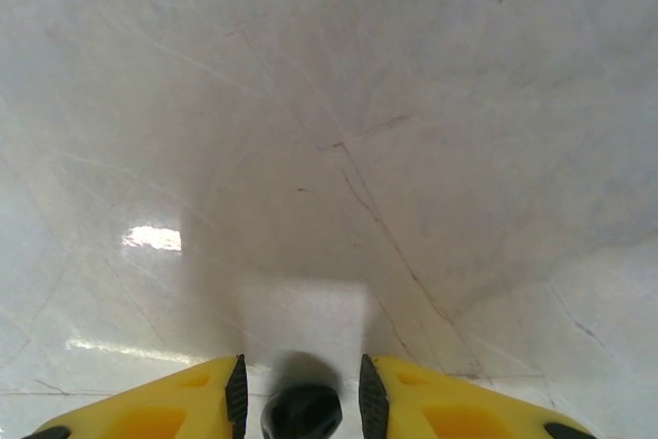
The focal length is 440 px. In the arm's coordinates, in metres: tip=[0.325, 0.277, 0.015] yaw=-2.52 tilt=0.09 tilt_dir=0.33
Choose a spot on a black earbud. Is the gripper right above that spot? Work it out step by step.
Black earbud: pixel (302, 416)
Going straight down, the gripper lands at: (303, 370)
Offset right in the picture ≈ 0.000 m
Offset up in the picture ≈ -0.006 m
Picture right, in the arm's axes = (cos(yaw), sin(yaw)) = (cos(-2.52), sin(-2.52)) = (-0.813, -0.582)
Picture up, in the arm's axes = (-sin(yaw), cos(yaw)) = (0.582, -0.813)
Move = offset right × picture right + offset up × picture up = 0.000 × (-0.813, -0.582) + (-0.006) × (0.582, -0.813) = (-0.003, 0.005) m
New position = tip + move = (0.325, 0.277) + (-0.003, 0.005) = (0.322, 0.282) m
Distance to move = √((-0.003)² + 0.005²) = 0.006 m
Lined up (within 0.02 m)? 0.006 < 0.02, so yes
